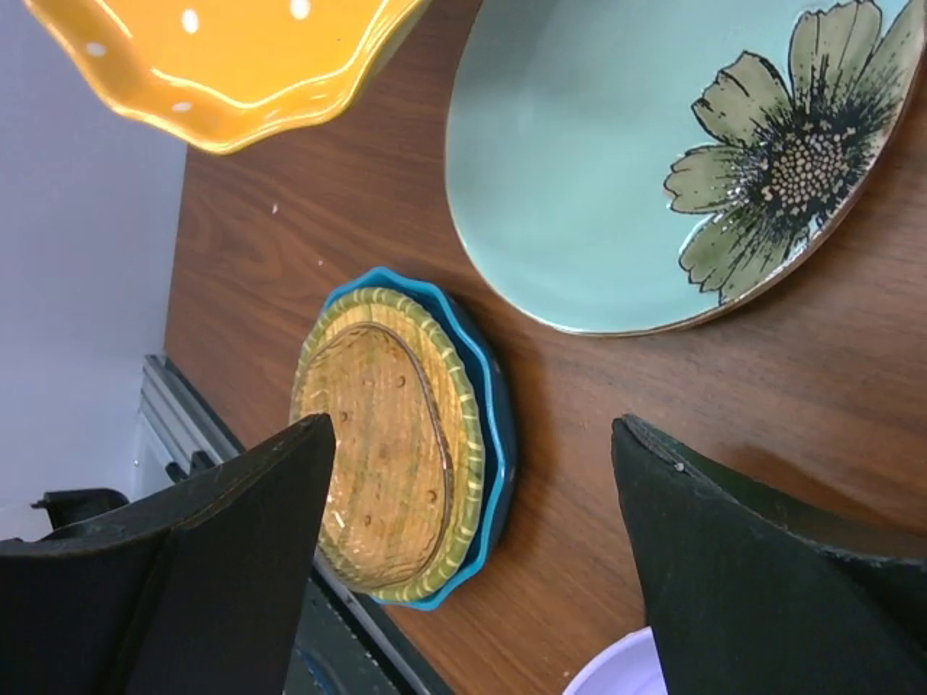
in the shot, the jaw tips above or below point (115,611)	above
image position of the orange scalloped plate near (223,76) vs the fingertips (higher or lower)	higher
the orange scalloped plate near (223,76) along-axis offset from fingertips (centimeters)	12.7
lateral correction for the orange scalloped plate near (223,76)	left
